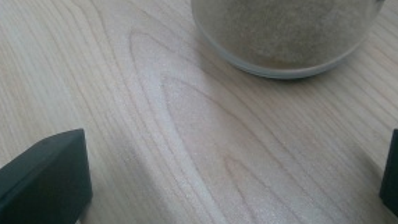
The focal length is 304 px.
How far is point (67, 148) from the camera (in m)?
0.073
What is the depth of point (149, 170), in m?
0.106
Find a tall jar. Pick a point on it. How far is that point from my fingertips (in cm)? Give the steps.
Where the fingertips would meet: at (232, 137), depth ≈ 11.2 cm
Tall jar: at (290, 16), depth ≈ 9.4 cm
Forward = object depth − fingertip depth = 9.4 − 11.2 = -1.8 cm
Right of the fingertips ≈ 1.7 cm
Down from the fingertips ≈ -3.9 cm
Total distance = √(forward² + right² + down²) = √((-1.8)² + 1.7² + (-3.9)²) = 4.6 cm
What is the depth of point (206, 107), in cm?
11.7
